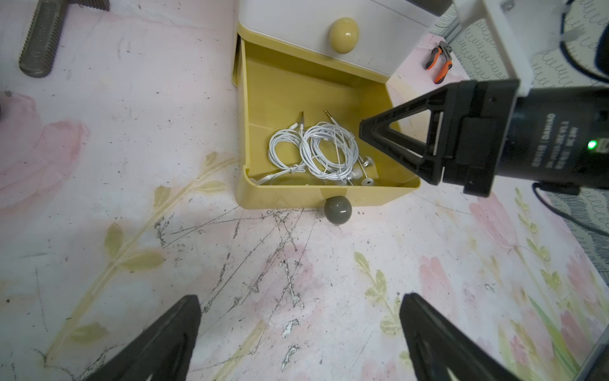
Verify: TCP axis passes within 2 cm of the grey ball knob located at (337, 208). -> no
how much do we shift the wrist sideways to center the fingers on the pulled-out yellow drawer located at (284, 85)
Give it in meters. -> Probably 0.022 m left.
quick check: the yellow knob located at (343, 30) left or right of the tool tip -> Right for the yellow knob located at (343, 30).
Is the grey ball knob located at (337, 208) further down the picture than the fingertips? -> No.
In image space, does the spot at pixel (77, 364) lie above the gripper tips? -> No.
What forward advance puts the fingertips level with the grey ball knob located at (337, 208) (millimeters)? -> Looks like 119 mm.
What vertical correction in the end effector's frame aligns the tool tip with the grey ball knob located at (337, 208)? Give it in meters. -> It's 0.027 m down.
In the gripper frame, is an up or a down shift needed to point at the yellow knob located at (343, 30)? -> Go up.
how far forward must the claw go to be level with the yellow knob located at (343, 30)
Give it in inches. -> Looks like 7.1 in.
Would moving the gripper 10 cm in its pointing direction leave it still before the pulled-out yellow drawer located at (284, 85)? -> yes
